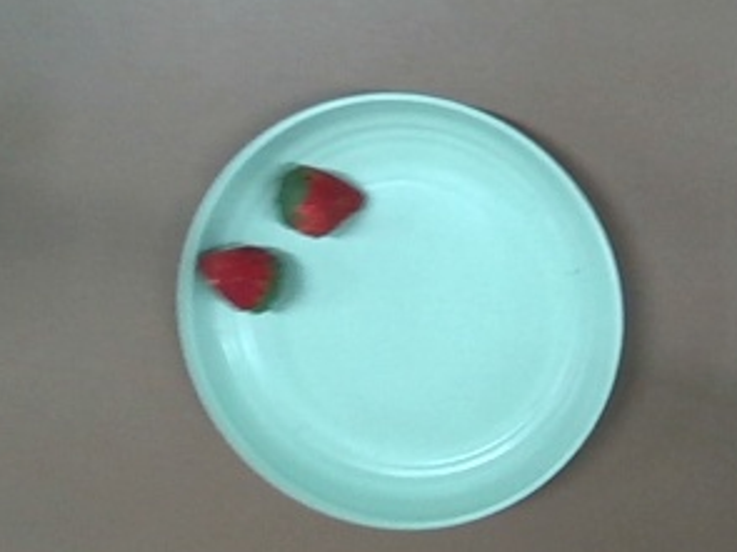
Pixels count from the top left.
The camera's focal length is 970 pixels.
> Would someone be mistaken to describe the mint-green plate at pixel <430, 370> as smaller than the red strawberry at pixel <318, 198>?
yes
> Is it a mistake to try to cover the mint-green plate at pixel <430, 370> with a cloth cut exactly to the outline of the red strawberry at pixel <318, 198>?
yes
